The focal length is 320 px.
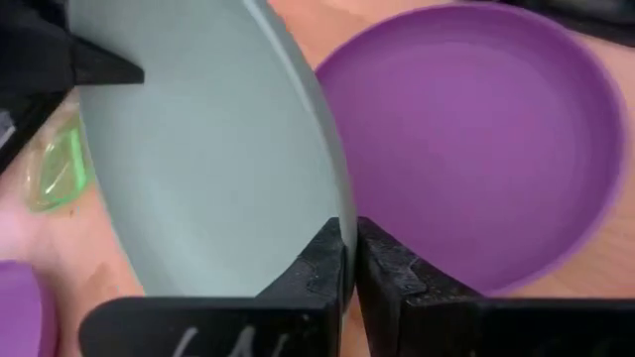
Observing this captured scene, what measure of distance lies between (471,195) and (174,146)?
16.8cm

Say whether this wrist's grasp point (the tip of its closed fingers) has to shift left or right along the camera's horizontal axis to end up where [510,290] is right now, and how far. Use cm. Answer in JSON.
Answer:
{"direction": "right", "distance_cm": 7.8}

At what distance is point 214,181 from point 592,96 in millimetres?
198

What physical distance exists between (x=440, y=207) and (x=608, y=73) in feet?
0.352

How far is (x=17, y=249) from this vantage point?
37.6 centimetres

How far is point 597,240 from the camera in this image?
15.9 cm

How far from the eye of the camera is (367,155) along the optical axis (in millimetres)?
224

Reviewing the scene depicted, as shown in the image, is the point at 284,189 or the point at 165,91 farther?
the point at 165,91

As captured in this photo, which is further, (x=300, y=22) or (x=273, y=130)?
(x=300, y=22)

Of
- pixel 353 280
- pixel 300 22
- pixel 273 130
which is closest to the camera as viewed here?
pixel 353 280

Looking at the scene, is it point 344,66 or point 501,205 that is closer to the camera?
point 501,205

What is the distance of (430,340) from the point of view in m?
0.049

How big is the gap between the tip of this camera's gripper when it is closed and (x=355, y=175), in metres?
0.117

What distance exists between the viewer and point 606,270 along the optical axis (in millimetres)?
154

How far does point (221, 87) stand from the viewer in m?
0.127

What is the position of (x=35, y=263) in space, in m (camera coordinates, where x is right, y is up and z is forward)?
(-0.316, -0.090, 0.352)

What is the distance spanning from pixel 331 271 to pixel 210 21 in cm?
9.5

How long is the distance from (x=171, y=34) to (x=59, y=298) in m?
0.322

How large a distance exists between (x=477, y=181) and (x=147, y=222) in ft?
0.636

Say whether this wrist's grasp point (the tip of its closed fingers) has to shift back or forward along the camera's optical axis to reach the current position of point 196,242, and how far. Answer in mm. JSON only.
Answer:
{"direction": "forward", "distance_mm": 58}

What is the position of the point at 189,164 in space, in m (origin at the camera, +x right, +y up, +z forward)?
(-0.066, 0.009, 0.162)

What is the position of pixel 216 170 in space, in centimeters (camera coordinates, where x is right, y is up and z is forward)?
(-4.8, 0.6, 14.9)

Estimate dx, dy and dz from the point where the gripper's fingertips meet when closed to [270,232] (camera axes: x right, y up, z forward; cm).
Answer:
(-3.1, -0.2, 2.3)

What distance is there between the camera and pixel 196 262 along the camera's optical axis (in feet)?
0.550

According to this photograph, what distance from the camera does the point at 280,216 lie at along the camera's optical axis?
126 millimetres

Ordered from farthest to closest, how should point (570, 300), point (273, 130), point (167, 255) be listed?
point (167, 255) → point (273, 130) → point (570, 300)

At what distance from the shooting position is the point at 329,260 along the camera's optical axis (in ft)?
0.244
